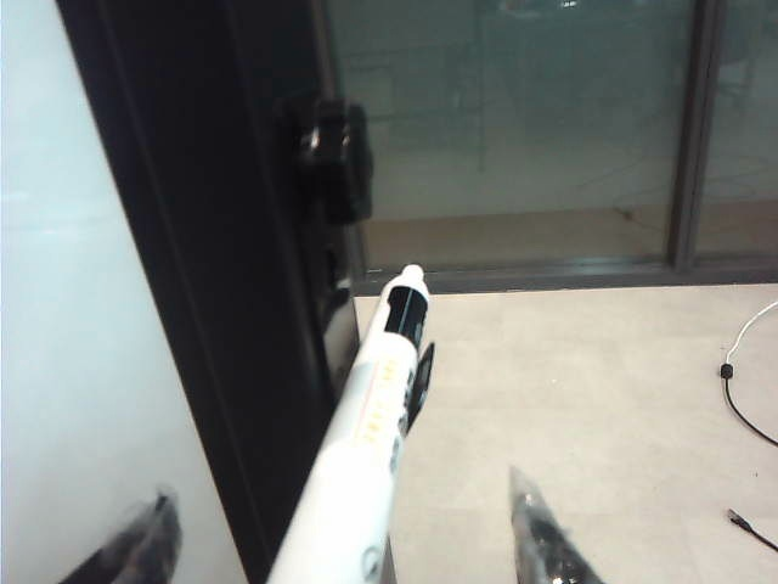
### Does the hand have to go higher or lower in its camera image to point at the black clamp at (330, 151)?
up

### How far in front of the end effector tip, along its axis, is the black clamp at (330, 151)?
2.9 centimeters

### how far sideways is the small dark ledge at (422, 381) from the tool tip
1.4 centimeters to the right

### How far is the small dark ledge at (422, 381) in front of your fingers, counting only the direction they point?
3.3 centimeters

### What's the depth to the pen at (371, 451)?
9.6 centimeters

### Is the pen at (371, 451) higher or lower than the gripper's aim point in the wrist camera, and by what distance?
0.8 centimeters up

